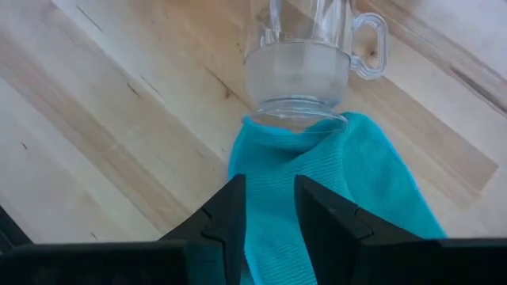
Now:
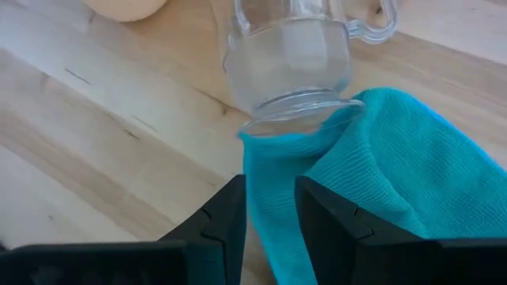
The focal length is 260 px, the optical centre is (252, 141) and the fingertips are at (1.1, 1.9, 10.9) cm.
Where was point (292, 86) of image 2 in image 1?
[298, 93]
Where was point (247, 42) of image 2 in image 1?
[277, 48]
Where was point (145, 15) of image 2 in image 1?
out of view
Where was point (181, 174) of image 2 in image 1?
[174, 139]
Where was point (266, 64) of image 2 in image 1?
[285, 70]
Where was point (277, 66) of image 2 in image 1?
[294, 74]
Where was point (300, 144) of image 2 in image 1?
[287, 139]
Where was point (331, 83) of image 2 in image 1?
[328, 99]
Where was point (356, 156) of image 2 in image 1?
[330, 159]
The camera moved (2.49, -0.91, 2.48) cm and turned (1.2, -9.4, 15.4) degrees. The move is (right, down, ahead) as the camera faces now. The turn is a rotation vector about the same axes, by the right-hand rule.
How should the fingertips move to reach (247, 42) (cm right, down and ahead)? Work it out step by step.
Match in image 1: (277, 48)
Lens distortion: small
Without the rotation = (277, 48) rotated by (-1.2, 9.4, -15.4) degrees = (295, 43)
Shift in x = 295 - 247 = 48 px
Pixels from centre = 295 - 252 = 43 px
Depth = (focal length × move right - pixels from centre × move ahead) / shift = (260 × 2.49 - 43 × 2.48) / 48 = (647.4 - 106.64) / 48 = 540.76 / 48 = 11.3 cm
Right of the camera = (x - centre x) × depth / focal length = (247 - 252) × 11.3 / 260 = -0.2 cm
Down from the camera = (y - centre y) × depth / focal length = (42 - 141) × 11.3 / 260 = -4.3 cm
Offset = (right, down, depth) - fingertips = (-0.2, -4.3, 11.3) - (1.1, 1.9, 10.9) = (-1.3, -6.2, 0.4) cm
Between the fingers? no
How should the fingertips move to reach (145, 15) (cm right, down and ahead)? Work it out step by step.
Match in image 1: out of view, so can't triangulate
Depth by eye ≈ 19.6 cm
Right of the camera ≈ -8.2 cm
Down from the camera ≈ -9.6 cm
Offset = (right, down, depth) - fingertips = (-8.2, -9.6, 19.6) - (1.1, 1.9, 10.9) = (-9.3, -11.5, 8.7) cm
Between the fingers? no
